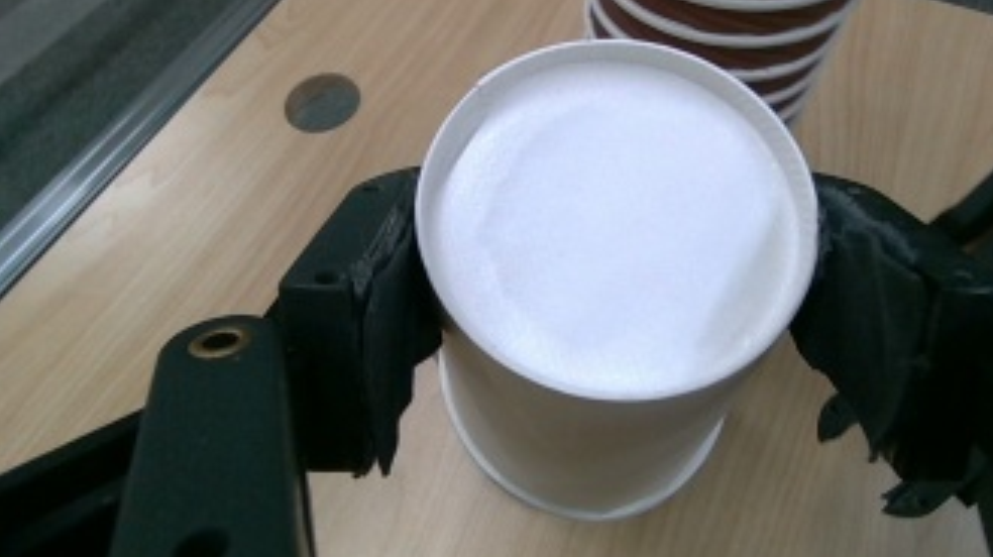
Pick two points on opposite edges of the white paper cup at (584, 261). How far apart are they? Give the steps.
Actual size ≈ 5.1 cm
Endpoints: (426, 164), (753, 365)
Size in the image = √((753 − 426)² + (365 − 164)²) = 384 px
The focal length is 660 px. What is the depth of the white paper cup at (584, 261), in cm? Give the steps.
Depth = focal length × actual size / size in the image = 660 × 5.1 / 384 = 8.8 cm
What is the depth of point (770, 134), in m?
0.098
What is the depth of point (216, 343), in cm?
7.2
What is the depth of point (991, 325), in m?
0.068
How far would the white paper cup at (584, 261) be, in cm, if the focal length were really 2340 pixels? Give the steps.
Depth = focal length × actual size / size in the image = 2340 × 5.1 / 384 = 31.1 cm
